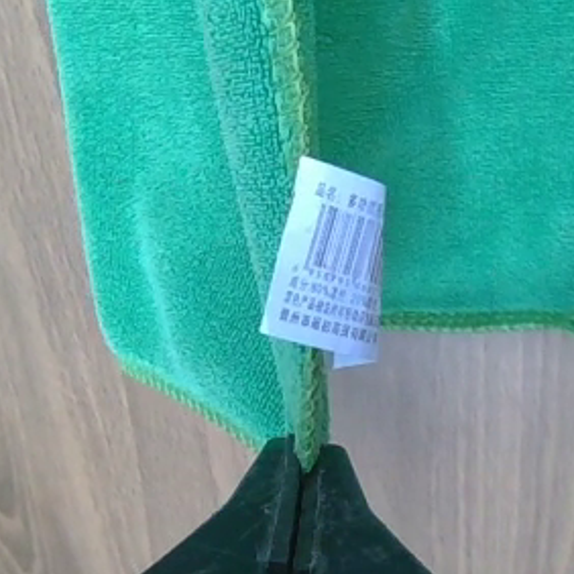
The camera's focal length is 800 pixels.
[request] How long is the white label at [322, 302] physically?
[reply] Best guess, 30 mm.
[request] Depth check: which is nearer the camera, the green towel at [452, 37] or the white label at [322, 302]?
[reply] The white label, I think.
